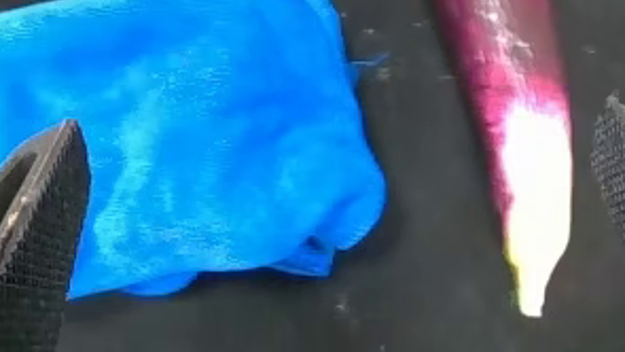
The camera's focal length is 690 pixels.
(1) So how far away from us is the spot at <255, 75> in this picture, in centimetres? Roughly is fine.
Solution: Maybe 25 centimetres.
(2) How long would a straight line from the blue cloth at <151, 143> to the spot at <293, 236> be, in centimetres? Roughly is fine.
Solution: Roughly 6 centimetres in a straight line.
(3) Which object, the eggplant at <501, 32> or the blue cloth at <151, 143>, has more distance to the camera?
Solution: The eggplant is farther.
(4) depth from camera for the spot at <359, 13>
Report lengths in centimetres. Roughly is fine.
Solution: Its depth is about 30 centimetres.
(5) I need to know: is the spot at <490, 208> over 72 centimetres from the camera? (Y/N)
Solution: N.
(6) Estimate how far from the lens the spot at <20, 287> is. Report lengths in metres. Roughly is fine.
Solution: The camera is 0.09 metres from the spot at <20, 287>.
